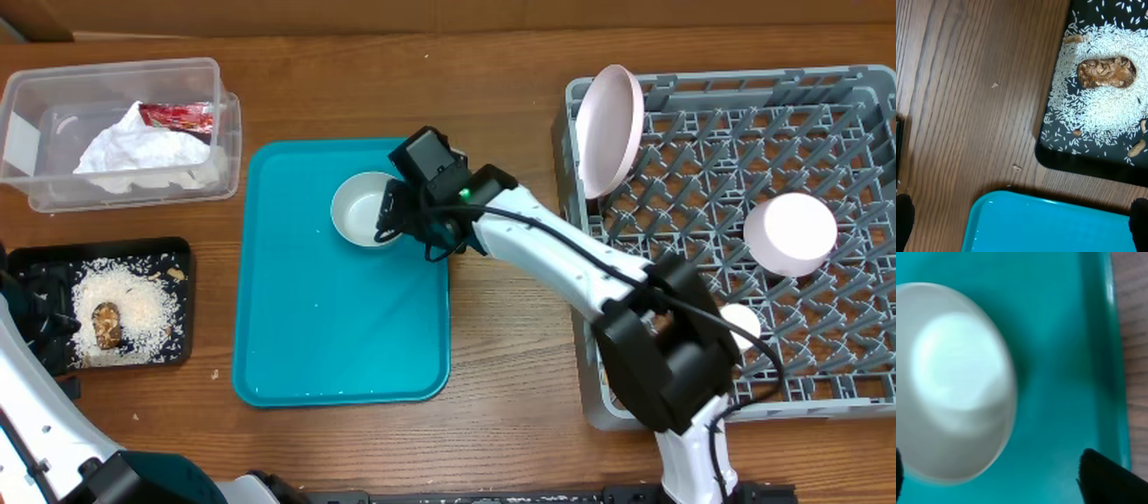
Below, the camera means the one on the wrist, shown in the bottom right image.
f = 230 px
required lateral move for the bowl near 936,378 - left
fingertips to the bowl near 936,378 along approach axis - 8.0 centimetres
